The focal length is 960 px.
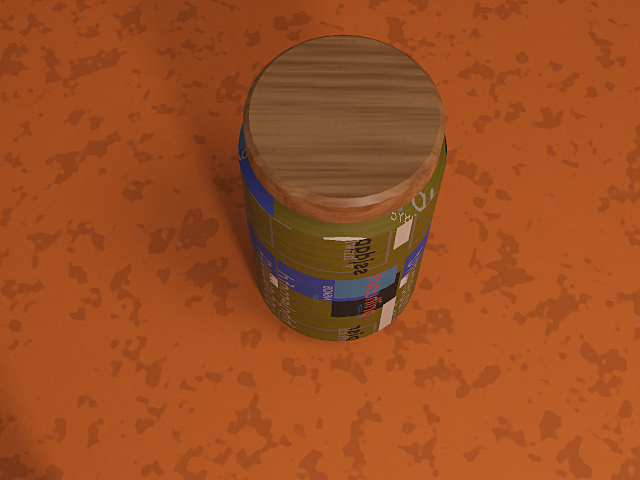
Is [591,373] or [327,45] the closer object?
[327,45]

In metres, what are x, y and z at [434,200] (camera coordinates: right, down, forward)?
(0.038, -0.013, 0.321)

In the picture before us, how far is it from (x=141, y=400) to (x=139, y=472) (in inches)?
1.14

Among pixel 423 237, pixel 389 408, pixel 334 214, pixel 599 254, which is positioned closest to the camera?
pixel 334 214

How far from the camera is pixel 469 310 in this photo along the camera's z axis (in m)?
0.407

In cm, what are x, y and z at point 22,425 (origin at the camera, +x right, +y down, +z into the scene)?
(-12.0, 7.5, 38.5)

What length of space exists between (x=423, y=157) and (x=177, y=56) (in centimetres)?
20.4

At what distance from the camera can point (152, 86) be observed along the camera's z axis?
45.4 cm

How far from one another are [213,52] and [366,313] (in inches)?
6.54

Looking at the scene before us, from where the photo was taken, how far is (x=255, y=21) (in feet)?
1.545

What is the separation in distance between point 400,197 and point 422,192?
0.017 m

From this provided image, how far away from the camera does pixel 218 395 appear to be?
0.391 m

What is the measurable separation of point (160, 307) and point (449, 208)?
5.29 inches

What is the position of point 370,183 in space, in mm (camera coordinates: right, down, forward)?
(15, -17, 292)

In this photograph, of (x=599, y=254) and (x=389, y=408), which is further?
(x=599, y=254)

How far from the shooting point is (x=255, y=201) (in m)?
0.314

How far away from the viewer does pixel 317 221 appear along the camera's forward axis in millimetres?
304

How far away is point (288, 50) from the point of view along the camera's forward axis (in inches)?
12.32

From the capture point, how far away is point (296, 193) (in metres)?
0.292

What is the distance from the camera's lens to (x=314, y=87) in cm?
30.7

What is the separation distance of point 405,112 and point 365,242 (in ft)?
0.142

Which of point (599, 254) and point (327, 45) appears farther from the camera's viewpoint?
point (599, 254)

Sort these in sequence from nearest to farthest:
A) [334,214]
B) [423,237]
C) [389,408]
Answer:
[334,214]
[423,237]
[389,408]
